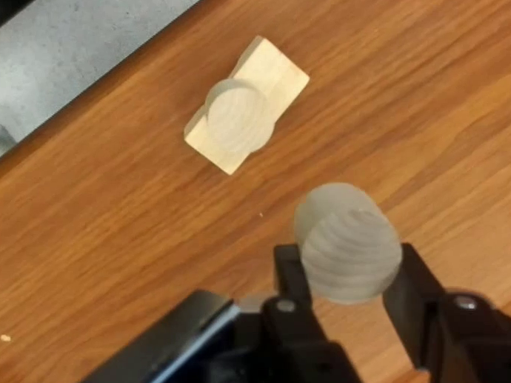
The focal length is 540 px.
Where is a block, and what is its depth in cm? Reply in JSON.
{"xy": [226, 132], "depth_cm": 22.9}
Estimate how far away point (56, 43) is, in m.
0.946
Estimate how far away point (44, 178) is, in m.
0.285
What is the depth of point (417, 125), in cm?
29.7
